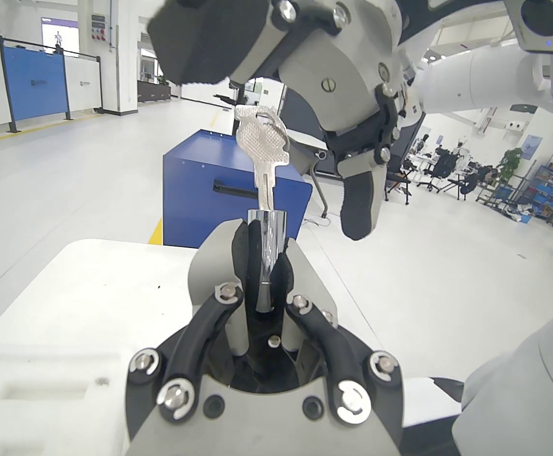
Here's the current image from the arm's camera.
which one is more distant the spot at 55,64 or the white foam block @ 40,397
The spot at 55,64.

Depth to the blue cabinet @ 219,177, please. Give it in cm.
It's about 62.6 centimetres away.

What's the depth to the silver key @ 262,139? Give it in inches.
Depth: 4.7 inches.

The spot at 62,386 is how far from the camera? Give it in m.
Roughly 0.247 metres from the viewpoint.

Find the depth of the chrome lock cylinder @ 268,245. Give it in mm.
I'd say 112 millimetres.

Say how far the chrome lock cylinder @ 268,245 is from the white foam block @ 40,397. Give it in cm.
Somewhere around 35.8 centimetres.

